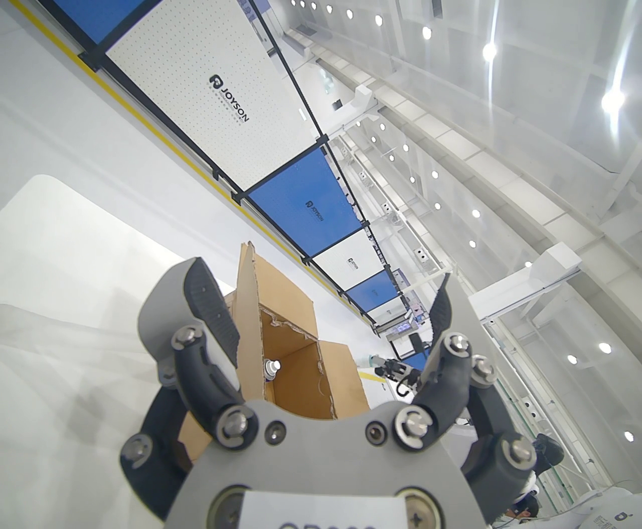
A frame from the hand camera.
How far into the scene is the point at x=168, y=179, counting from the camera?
approximately 1.67 metres
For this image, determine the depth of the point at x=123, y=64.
approximately 1.51 metres
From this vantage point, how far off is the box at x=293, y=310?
approximately 0.58 metres
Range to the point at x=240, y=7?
approximately 1.49 metres
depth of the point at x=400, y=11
approximately 7.36 metres
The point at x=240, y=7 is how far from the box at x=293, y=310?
approximately 2.13 metres
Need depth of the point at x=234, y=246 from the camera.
approximately 2.05 metres
